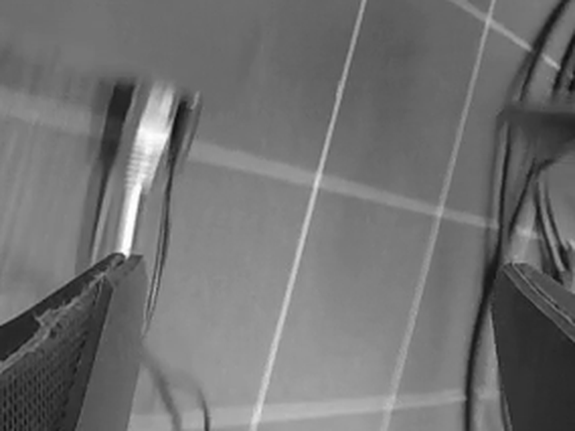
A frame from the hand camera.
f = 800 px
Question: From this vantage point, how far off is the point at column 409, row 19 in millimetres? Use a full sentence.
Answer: Relative to the camera, the point at column 409, row 19 sits at a depth of 376 mm.

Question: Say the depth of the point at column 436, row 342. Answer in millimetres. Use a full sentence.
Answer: Along the camera's viewing axis, the point at column 436, row 342 is 456 mm out.

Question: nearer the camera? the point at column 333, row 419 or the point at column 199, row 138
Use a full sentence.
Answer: Between the point at column 333, row 419 and the point at column 199, row 138, the one more in the foreground is the point at column 199, row 138.

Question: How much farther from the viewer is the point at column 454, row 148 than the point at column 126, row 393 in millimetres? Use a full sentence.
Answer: Relative to the point at column 126, row 393, the point at column 454, row 148 is further back by 287 mm.

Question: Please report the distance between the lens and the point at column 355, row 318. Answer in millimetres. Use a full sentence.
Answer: Seen from the camera, the point at column 355, row 318 lies at a depth of 396 mm.

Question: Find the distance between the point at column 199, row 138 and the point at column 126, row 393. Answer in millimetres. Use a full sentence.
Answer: The real-world distance between the point at column 199, row 138 and the point at column 126, row 393 is approximately 172 mm.

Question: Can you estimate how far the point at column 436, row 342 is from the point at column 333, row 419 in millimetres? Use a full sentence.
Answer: The point at column 333, row 419 and the point at column 436, row 342 are 88 mm apart.

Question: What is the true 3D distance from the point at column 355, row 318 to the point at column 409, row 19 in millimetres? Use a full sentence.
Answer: A straight line from the point at column 355, row 318 to the point at column 409, row 19 would be 149 mm long.

